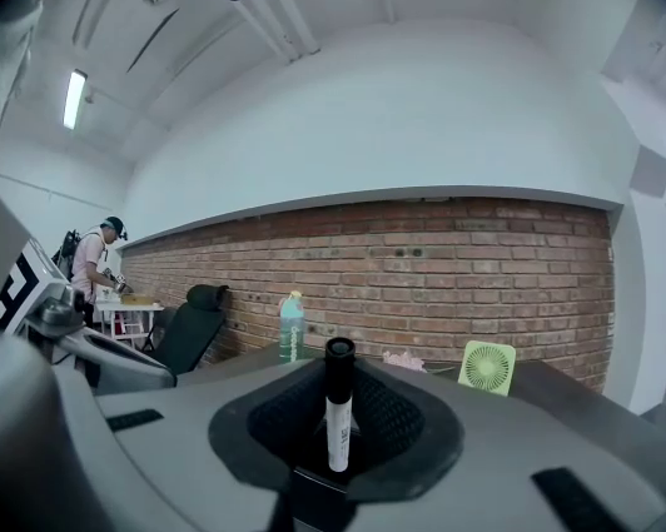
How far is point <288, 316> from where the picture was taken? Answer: Around 0.577 metres.
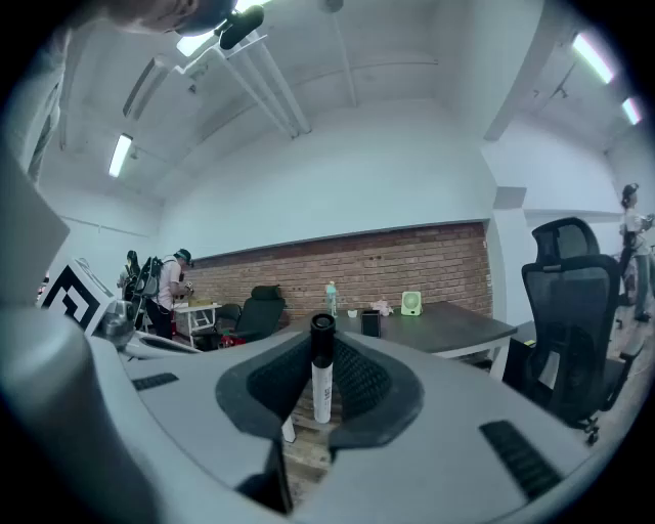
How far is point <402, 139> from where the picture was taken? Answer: Around 1.248 metres.
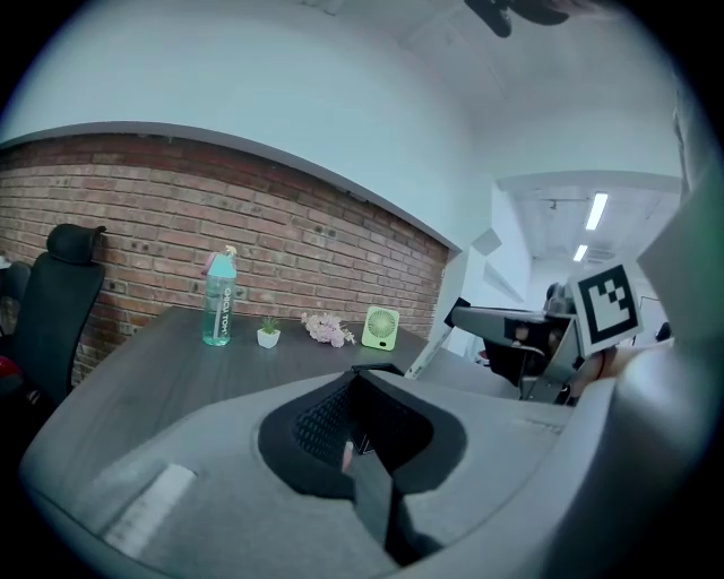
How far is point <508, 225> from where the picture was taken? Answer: Around 2.087 metres.
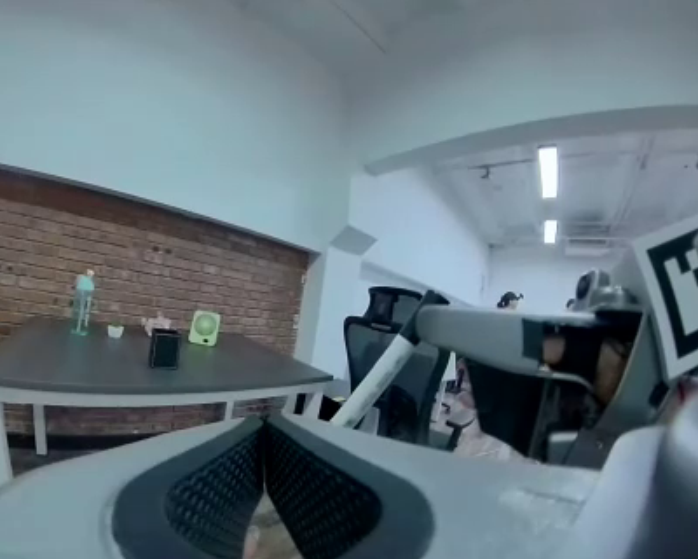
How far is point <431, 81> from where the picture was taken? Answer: Around 1.797 metres.
